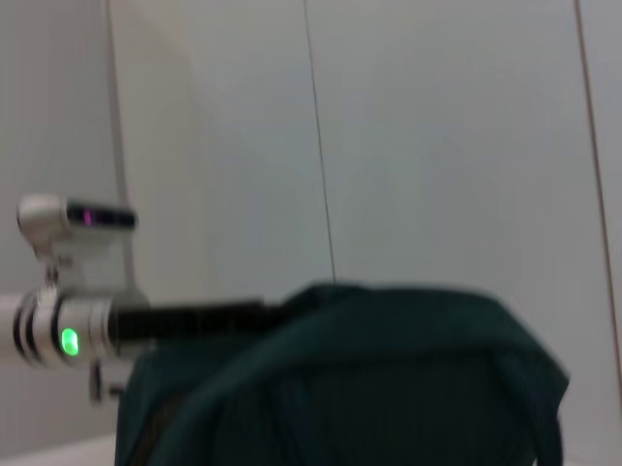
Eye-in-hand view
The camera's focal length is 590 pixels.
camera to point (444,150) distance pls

It's 65 centimeters away.

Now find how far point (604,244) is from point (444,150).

20 centimeters

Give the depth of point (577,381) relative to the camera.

About 55 centimeters.

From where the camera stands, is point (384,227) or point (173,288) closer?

It's point (384,227).

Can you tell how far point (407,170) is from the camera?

Estimated at 70 centimeters.

